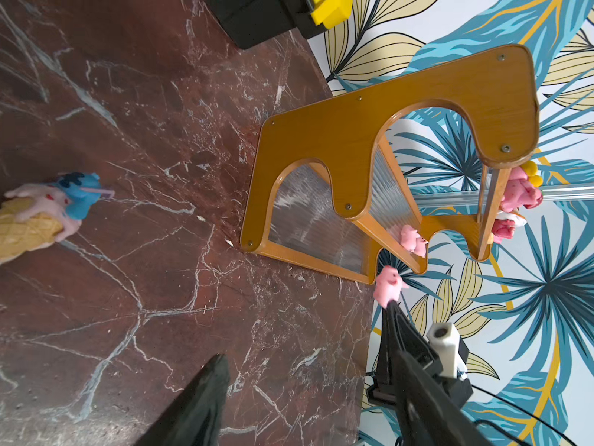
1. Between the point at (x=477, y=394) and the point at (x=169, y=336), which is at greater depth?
the point at (x=477, y=394)
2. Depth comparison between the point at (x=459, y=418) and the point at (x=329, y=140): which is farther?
the point at (x=329, y=140)
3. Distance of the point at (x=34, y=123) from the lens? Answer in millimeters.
188 millimeters
